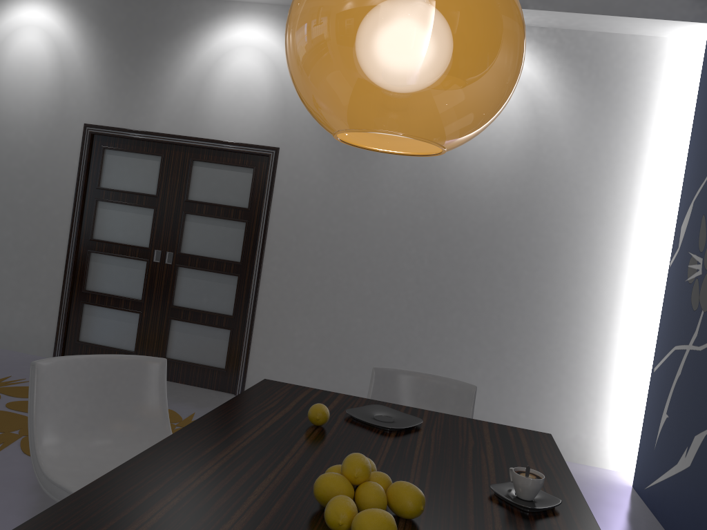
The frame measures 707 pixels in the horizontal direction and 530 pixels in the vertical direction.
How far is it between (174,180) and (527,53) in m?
3.00

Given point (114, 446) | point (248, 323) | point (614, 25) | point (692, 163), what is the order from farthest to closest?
point (248, 323) → point (614, 25) → point (692, 163) → point (114, 446)

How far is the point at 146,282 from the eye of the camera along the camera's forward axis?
520 cm

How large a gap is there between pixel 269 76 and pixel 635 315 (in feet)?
11.1

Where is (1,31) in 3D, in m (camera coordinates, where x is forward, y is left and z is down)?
(5.40, 3.11, -2.06)

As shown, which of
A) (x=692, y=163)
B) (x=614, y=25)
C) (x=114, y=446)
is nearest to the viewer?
(x=114, y=446)

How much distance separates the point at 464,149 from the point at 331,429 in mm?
3254

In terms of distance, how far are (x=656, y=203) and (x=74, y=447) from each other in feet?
13.4

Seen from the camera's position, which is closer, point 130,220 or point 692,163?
point 692,163

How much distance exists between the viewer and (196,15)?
5086 millimetres

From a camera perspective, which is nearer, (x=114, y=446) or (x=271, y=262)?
(x=114, y=446)

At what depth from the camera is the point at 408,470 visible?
1.66 meters

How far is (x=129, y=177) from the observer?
5.24 metres

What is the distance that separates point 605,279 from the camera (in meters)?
4.54

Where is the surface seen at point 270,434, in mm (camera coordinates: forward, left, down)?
(1796, 242, 497)

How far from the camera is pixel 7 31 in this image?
5391 mm

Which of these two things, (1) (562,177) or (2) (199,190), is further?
(2) (199,190)

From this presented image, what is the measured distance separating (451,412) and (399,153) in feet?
6.90

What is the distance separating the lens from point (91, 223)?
17.3ft

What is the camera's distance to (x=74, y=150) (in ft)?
17.3

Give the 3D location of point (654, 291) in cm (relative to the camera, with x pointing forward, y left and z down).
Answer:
(448, -220, 19)

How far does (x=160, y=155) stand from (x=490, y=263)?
9.40ft

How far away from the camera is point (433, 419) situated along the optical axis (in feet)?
7.32
